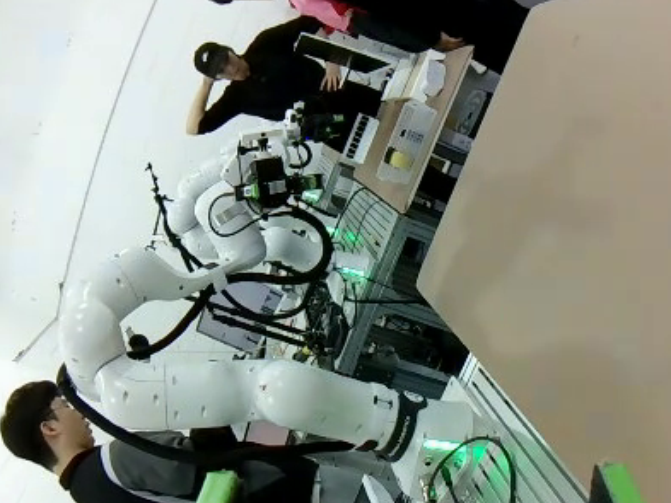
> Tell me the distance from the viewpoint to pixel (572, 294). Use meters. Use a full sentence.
From the lens, pixel (572, 294) is about 0.67 m away.
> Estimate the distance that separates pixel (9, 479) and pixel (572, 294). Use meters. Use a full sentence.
Taking depth into account, pixel (9, 479) and pixel (572, 294) are 2.78 m apart.
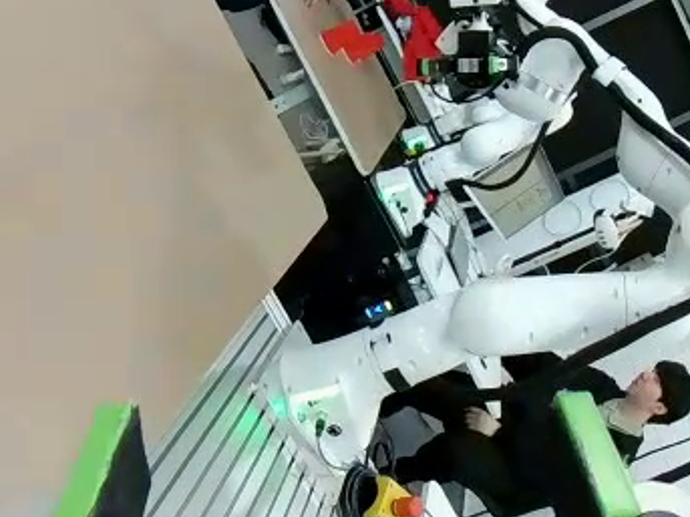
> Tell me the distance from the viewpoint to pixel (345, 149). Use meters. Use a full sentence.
From the lens, pixel (345, 149) is about 2.04 m away.
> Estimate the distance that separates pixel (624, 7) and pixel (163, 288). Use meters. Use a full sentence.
Taking depth into account, pixel (624, 7) and pixel (163, 288) are 3.58 m apart.
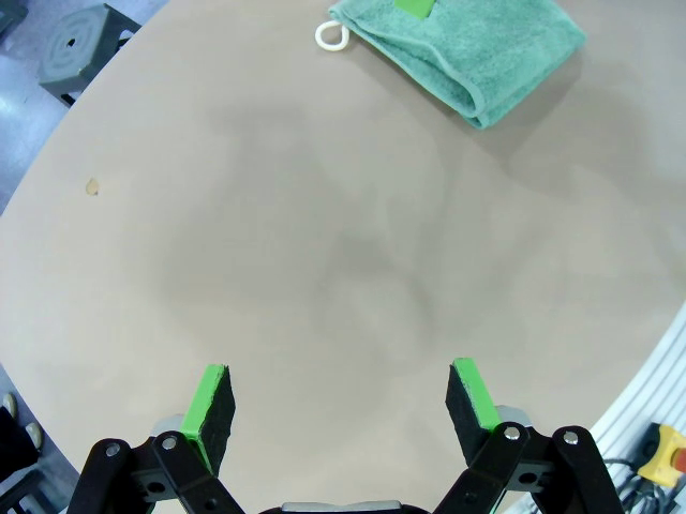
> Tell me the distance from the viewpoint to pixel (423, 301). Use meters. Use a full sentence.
From the lens, pixel (423, 301) is about 0.30 m away.
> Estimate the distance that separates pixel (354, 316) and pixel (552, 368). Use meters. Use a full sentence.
Taking depth into account, pixel (354, 316) and pixel (552, 368) are 0.18 m apart.
